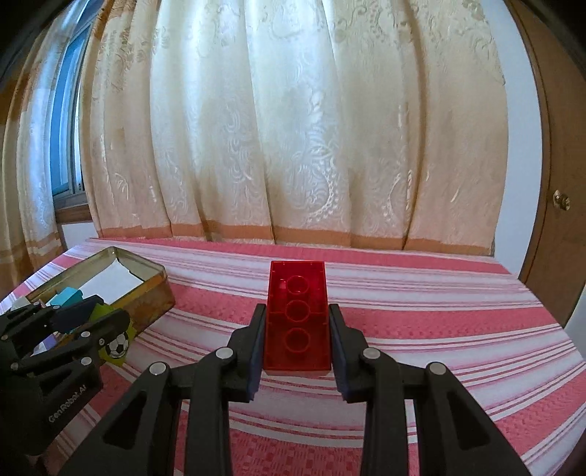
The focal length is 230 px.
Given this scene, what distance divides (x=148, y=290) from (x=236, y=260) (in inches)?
7.11

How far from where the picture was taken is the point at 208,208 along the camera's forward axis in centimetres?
44.8

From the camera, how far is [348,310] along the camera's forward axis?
0.263 m

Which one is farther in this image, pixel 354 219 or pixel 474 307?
pixel 354 219

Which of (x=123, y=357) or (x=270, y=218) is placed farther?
(x=270, y=218)

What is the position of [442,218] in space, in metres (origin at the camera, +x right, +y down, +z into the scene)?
(0.294, -0.069, 0.377)

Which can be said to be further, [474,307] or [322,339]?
[474,307]

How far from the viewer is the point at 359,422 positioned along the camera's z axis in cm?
13.2

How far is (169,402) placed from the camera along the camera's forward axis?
0.053m

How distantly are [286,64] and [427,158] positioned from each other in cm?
29.7

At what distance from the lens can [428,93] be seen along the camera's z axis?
0.263m

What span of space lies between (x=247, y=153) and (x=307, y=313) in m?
0.342

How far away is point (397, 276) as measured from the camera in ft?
1.090

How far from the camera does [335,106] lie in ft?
1.026

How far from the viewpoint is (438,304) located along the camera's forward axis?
26.2 centimetres

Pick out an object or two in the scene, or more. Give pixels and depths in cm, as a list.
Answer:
- red brick (297, 317): 10.9 cm

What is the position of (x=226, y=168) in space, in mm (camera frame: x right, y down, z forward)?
(-131, -158, 388)

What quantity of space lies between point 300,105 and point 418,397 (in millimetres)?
405
